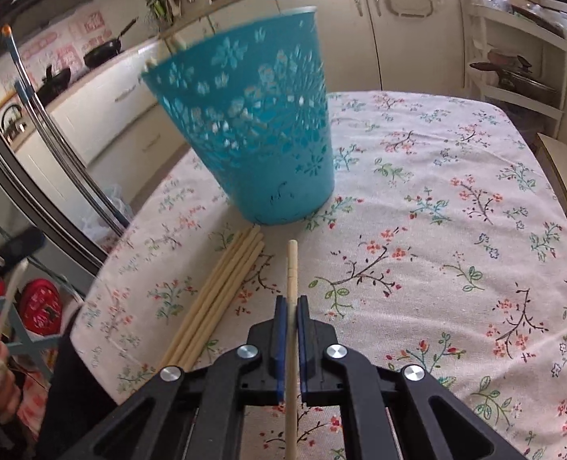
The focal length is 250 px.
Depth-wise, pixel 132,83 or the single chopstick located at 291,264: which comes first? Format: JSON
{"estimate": "single chopstick located at 291,264"}
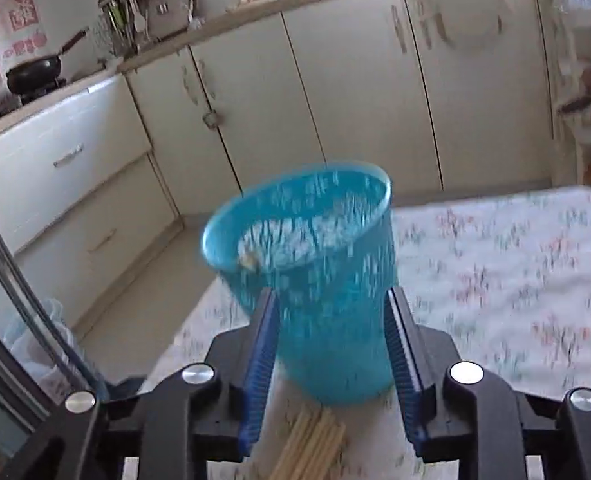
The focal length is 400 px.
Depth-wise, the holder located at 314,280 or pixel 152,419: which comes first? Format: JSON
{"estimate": "pixel 152,419"}
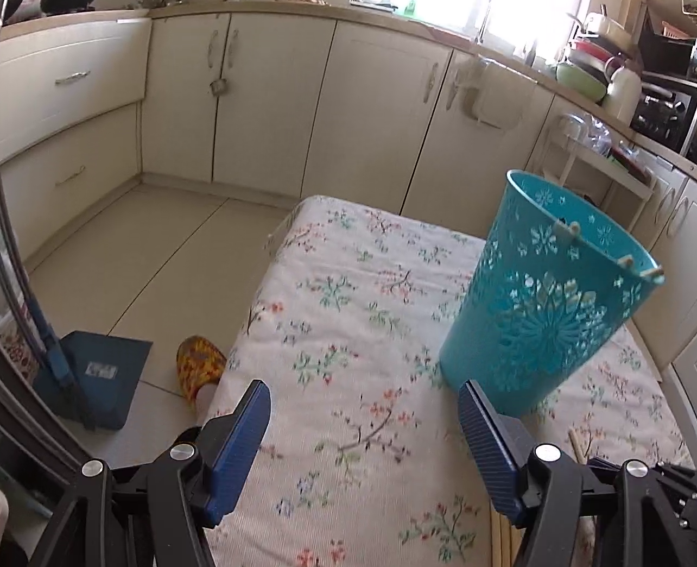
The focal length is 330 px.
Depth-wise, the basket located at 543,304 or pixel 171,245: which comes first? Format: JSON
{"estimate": "basket located at 543,304"}
